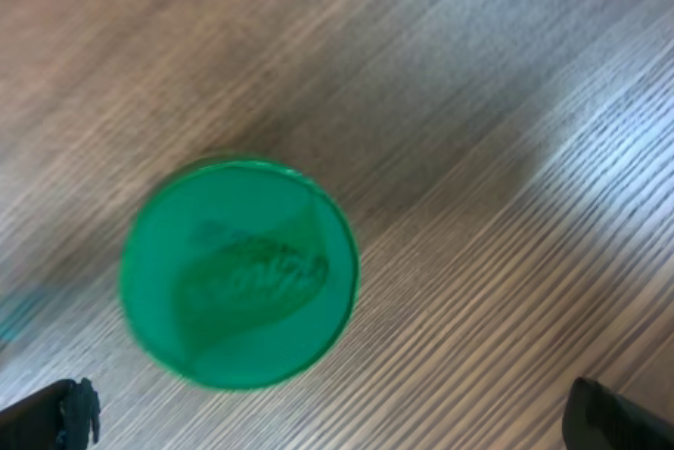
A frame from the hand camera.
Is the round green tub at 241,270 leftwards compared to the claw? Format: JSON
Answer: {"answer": true}
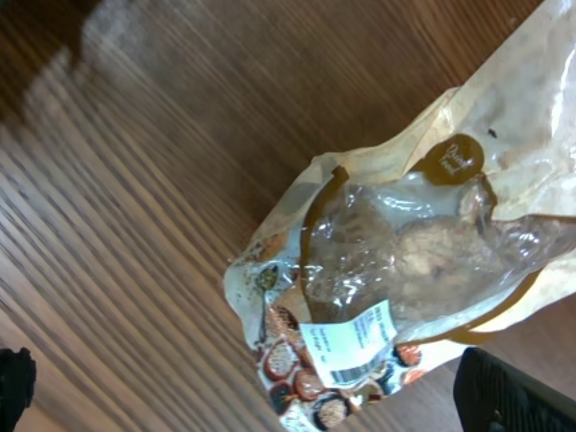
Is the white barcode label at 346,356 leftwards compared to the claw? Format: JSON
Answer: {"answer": false}
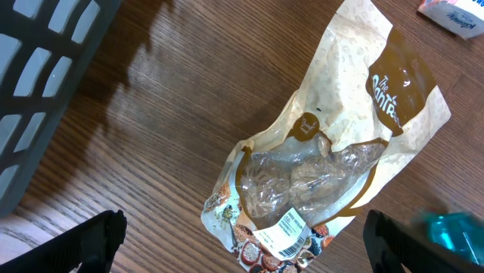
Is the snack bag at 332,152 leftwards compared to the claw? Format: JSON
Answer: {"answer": false}
